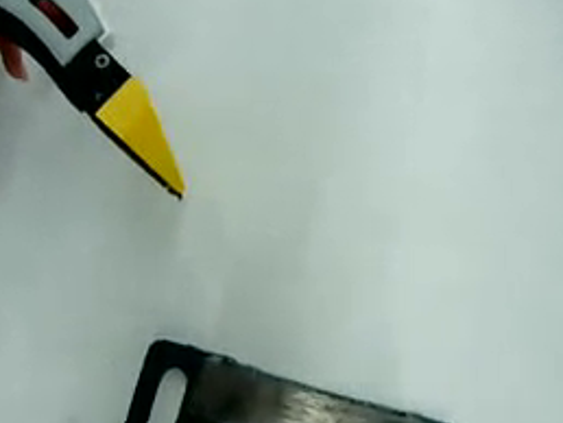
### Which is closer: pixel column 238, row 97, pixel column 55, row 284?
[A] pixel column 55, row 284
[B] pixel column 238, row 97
[A]

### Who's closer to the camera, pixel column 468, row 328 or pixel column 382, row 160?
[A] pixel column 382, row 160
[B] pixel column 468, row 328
[B]

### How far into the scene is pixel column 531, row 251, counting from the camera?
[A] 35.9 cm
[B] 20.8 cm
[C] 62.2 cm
[B]

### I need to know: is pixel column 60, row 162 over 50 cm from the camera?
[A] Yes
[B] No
[B]

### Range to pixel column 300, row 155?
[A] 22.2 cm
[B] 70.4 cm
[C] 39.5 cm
[A]

